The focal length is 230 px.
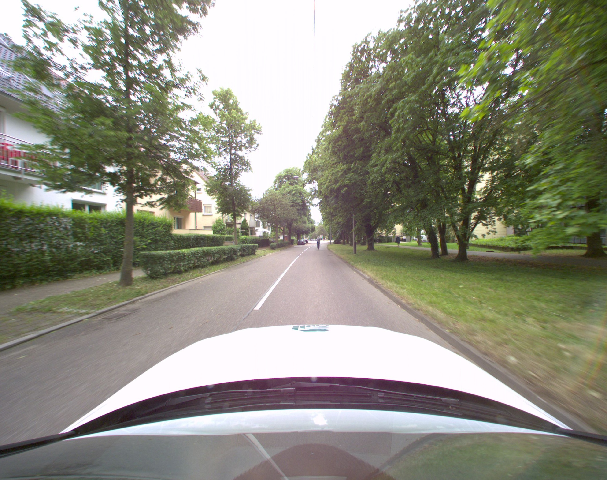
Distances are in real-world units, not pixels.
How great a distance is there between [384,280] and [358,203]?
11635 millimetres

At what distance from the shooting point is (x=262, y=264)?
1366 cm

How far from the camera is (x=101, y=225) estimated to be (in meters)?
9.40

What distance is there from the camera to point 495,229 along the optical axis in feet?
28.2

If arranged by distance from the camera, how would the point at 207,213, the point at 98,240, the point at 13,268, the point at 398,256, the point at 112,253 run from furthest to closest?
the point at 207,213 → the point at 398,256 → the point at 112,253 → the point at 98,240 → the point at 13,268

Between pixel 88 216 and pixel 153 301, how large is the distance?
6.17m

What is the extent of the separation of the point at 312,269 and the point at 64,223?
9.62 m

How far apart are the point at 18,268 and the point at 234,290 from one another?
20.9 ft

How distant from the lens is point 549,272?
874 cm

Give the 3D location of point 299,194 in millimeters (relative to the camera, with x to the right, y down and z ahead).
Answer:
(-1866, -9890, 51384)

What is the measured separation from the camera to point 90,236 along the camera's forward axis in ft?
28.8

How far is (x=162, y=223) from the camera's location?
13.0 metres

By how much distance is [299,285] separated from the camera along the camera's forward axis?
294 inches

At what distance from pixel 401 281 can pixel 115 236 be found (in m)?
11.8

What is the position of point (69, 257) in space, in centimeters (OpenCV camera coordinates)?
(-838, 67, 801)

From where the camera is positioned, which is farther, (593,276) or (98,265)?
(98,265)

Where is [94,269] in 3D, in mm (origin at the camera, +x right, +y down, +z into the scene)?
(-8524, 1228, 9083)

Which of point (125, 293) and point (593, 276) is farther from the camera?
point (593, 276)

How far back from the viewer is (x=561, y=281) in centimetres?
684

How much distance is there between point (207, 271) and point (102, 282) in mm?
3589

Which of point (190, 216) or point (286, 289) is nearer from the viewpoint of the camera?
point (286, 289)

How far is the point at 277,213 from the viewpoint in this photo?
106 feet

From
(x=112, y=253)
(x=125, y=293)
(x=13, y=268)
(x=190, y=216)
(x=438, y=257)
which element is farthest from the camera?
(x=190, y=216)
